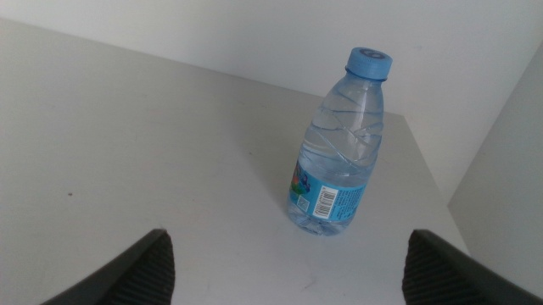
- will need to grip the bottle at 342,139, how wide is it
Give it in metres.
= 0.058
